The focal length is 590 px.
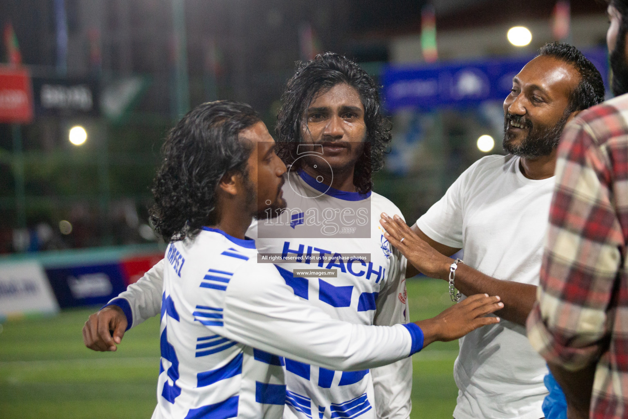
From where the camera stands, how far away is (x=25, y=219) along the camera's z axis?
1264cm

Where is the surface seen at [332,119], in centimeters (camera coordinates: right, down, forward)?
(8, -38, 246)

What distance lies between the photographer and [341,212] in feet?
7.94

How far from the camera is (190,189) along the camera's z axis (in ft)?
6.50

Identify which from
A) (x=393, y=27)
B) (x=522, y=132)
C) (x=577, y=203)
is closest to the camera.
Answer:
(x=577, y=203)

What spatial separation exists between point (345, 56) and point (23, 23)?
29101 mm

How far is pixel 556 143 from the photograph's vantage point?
7.54 feet

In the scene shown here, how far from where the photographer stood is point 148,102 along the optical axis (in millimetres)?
32438

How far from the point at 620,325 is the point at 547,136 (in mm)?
1228

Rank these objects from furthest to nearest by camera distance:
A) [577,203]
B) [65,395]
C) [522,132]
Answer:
1. [65,395]
2. [522,132]
3. [577,203]

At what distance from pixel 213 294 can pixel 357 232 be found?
0.82 meters

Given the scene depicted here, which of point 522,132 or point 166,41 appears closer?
point 522,132

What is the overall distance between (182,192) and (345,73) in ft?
3.19

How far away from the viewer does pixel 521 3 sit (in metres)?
25.1

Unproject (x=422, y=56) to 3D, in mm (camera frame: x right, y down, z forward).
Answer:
(4839, -6826, 26125)

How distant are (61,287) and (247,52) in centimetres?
2796

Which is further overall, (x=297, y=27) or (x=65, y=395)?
(x=297, y=27)

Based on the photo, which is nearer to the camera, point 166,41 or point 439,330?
point 439,330

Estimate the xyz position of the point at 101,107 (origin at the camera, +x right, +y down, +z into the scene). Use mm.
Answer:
(-4290, -2048, 11812)

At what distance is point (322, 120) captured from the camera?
247cm

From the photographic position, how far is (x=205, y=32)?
36594 millimetres

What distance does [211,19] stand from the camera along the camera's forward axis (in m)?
36.8

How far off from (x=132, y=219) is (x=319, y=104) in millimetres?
13390
